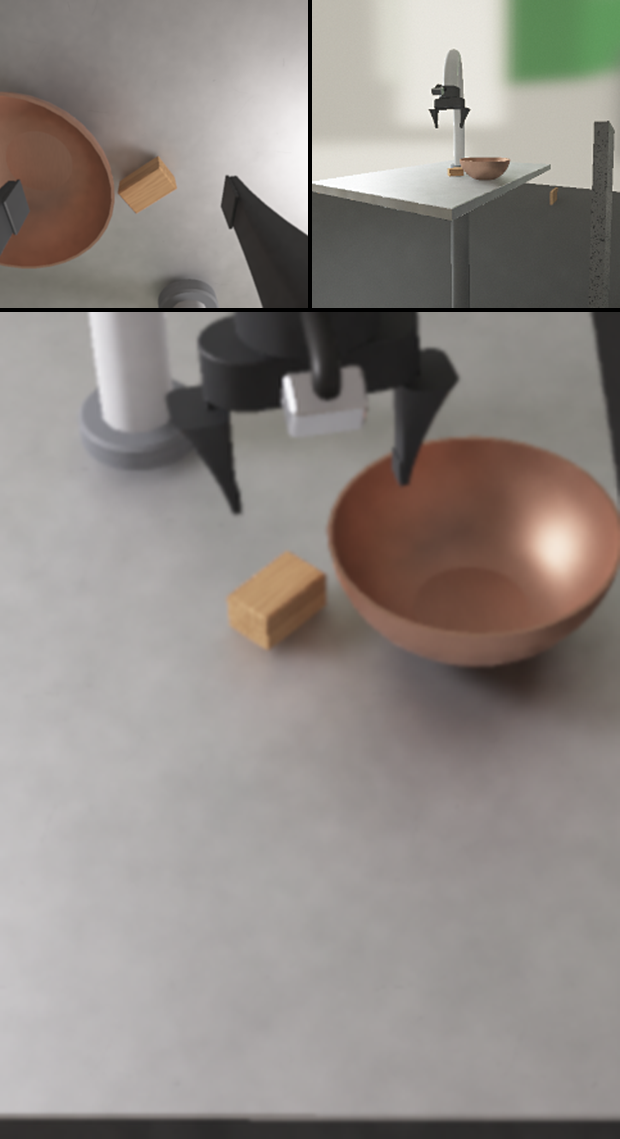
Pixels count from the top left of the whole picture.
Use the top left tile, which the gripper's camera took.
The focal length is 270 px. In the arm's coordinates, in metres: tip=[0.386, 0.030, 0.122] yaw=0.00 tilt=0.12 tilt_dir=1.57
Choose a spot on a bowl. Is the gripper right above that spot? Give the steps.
Bowl: at (13, 148)
Going straight down, the gripper lands at: (136, 102)
Gap right in the picture ≈ -0.140 m
Gap up in the picture ≈ -0.049 m
Picture right, in the arm's axes = (cos(yaw), sin(yaw)) = (cos(0.00), sin(0.00)) = (1.000, 0.000)
Picture up, in the arm's axes = (-sin(yaw), cos(yaw)) = (0.000, 1.000)
Move = gap right × picture right + gap up × picture up = -0.140 × (1.000, 0.000) + (-0.049) × (0.000, 1.000) = (-0.140, -0.049) m
Target = tip + move = (0.386, 0.030) + (-0.140, -0.049) = (0.246, -0.019) m
Distance to move = √((-0.140)² + (-0.049)²) = 0.148 m
Lined up (within 0.02 m)? 0.148 ≥ 0.02, so no
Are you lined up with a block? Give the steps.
Block: at (146, 185)
Going straight down, the gripper lands at: (136, 102)
Gap right in the picture ≈ 0.010 m
Gap up in the picture ≈ -0.086 m
Picture right, in the arm's axes = (cos(yaw), sin(yaw)) = (cos(0.00), sin(0.00)) = (1.000, 0.000)
Picture up, in the arm's axes = (-sin(yaw), cos(yaw)) = (0.000, 1.000)
Move = gap right × picture right + gap up × picture up = 0.010 × (1.000, 0.000) + (-0.086) × (0.000, 1.000) = (0.010, -0.086) m
Target = tip + move = (0.386, 0.030) + (0.010, -0.086) = (0.396, -0.056) m
Distance to move = √(0.010² + (-0.086)²) = 0.087 m
Lined up (within 0.02 m)? 0.087 ≥ 0.02, so no
